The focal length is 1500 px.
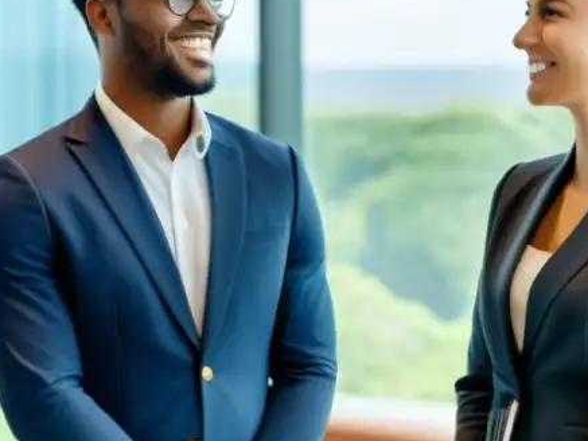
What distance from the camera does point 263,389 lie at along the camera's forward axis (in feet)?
9.17

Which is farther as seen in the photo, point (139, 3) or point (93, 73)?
point (93, 73)

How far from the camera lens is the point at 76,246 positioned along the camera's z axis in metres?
2.65

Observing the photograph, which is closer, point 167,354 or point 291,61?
point 167,354

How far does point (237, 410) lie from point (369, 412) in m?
1.80

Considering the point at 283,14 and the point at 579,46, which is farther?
the point at 283,14

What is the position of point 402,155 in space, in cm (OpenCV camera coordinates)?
(37, -22, 507)

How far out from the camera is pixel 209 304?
2700mm

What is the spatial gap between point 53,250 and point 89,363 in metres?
0.21

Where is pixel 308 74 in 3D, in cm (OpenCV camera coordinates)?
(5, -51, 522)

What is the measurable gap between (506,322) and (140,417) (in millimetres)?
661

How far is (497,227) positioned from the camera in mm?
2737

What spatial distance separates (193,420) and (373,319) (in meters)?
2.55

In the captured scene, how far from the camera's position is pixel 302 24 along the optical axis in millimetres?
5179

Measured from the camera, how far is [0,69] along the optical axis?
219 inches

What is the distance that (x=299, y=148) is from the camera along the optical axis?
5230 mm

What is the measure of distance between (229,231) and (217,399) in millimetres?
302

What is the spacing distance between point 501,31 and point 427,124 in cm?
41

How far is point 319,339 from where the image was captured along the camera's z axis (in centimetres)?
286

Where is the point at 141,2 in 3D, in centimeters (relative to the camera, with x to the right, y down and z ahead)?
(-29, -41, 282)

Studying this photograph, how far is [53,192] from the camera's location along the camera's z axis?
2.68m
